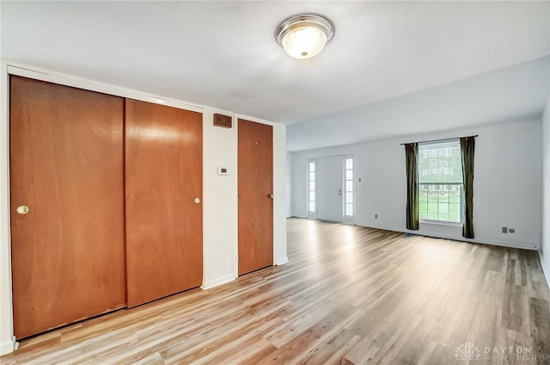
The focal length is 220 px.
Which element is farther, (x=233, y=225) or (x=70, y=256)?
(x=233, y=225)

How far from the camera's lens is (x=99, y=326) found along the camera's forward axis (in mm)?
2004

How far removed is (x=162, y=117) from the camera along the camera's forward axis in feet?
8.17

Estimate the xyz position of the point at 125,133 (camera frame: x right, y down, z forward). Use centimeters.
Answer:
(-152, -49, 227)

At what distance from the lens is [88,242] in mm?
2086

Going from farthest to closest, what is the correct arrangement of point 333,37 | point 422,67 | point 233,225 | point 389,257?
point 389,257 > point 233,225 > point 422,67 > point 333,37

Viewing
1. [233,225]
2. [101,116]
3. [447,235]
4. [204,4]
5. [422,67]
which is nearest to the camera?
[204,4]

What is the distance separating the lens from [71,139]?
2.01m

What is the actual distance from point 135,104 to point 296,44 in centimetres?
182

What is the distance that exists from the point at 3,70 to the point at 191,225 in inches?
78.0

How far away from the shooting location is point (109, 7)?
1.18 m

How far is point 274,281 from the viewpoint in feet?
9.59

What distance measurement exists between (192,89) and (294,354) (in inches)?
98.5

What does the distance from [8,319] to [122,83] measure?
211cm

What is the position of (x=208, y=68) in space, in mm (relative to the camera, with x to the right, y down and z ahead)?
(-548, -938, 1845)

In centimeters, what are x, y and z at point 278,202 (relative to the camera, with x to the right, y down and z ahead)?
(6, 33, 361)

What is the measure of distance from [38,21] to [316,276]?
3.42 m

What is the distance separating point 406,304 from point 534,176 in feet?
13.1

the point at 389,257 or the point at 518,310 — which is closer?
the point at 518,310

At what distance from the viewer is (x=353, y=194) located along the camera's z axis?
675 centimetres

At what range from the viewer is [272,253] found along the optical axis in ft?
11.5

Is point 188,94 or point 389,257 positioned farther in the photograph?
point 389,257

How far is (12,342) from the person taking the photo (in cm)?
171
